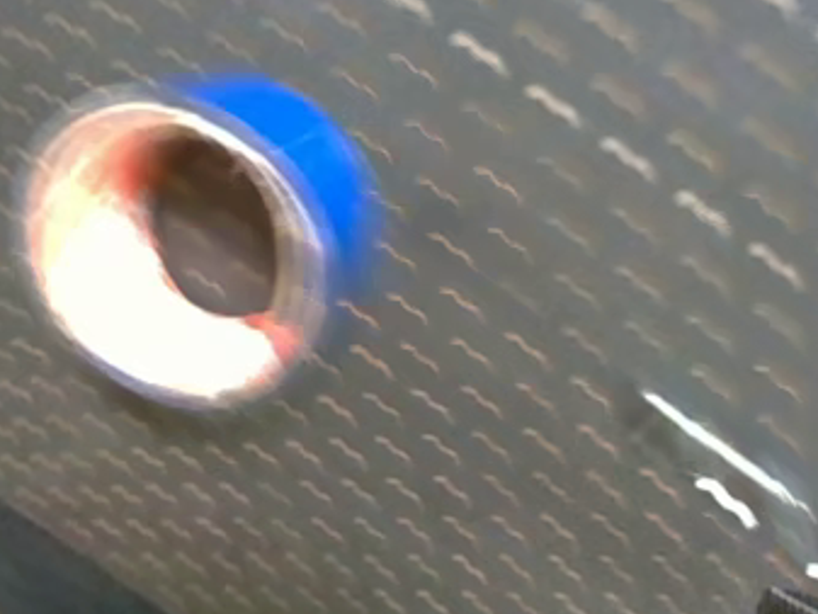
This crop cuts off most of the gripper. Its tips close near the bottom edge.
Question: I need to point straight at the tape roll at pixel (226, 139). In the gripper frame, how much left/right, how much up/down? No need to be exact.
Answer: left by 4 centimeters, up by 3 centimeters

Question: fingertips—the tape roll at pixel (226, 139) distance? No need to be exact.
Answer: 14 centimeters

